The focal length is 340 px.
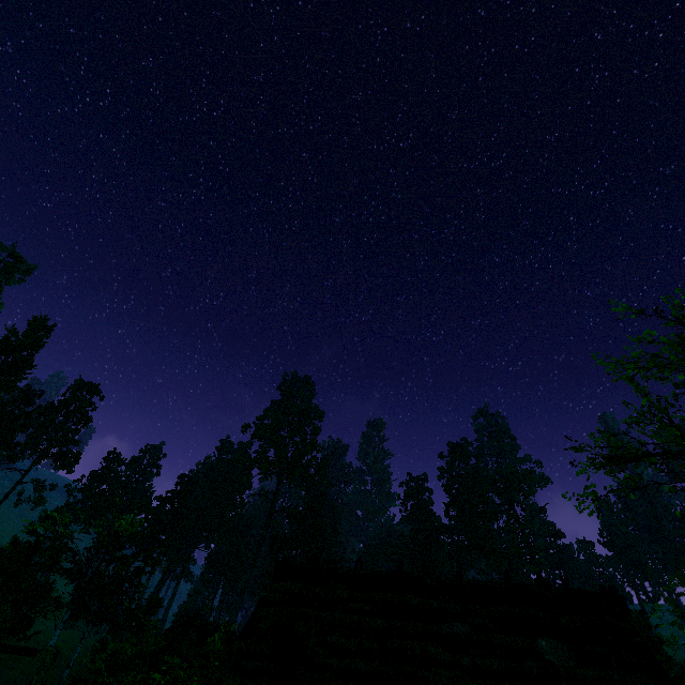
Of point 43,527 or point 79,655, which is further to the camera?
point 79,655

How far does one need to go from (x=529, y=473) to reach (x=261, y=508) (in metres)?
56.9

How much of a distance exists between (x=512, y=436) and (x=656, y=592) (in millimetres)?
42503

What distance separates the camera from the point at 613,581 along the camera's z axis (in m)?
72.8

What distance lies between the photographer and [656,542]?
75.5 meters

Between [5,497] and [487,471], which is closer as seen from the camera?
[5,497]

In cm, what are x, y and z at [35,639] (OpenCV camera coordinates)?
(-3483, 3374, 3891)

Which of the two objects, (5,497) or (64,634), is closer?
(64,634)

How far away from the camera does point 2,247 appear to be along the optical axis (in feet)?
177

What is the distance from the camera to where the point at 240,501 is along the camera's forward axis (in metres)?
70.2

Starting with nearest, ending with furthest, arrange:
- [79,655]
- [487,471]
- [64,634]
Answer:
1. [79,655]
2. [64,634]
3. [487,471]

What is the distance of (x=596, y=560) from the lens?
251ft

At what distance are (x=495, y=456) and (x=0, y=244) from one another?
10217 cm

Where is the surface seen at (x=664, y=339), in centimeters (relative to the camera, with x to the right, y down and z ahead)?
(897, -7, 955)

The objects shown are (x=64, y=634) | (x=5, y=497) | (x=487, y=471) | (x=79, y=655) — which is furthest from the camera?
(x=487, y=471)

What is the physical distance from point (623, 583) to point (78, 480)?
105902 mm

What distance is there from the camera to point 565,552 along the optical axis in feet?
250

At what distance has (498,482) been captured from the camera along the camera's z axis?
214 feet

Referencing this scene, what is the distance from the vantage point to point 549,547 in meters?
72.8

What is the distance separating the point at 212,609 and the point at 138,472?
1124 inches

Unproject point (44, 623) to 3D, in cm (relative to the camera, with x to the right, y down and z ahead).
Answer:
(-4645, 4378, 5338)

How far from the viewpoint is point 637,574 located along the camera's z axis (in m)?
68.1

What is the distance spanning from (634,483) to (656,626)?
21.7 m
